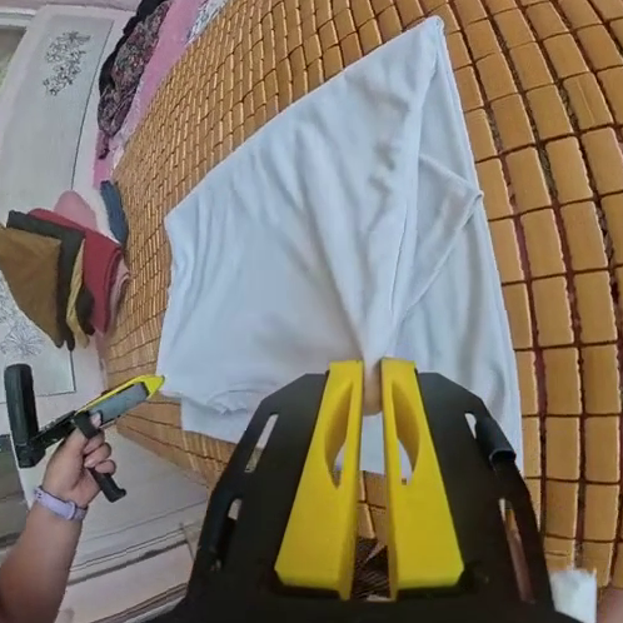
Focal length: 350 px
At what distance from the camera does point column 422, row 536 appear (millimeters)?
Approximately 56 millimeters.
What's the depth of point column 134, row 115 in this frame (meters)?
Approximately 0.873 meters.
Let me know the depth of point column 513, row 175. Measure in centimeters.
17.2 centimeters.
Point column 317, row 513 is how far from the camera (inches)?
Estimated at 2.6 inches.
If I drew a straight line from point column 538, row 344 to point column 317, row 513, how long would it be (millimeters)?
Around 157 millimeters.
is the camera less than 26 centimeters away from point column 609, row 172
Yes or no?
Yes.
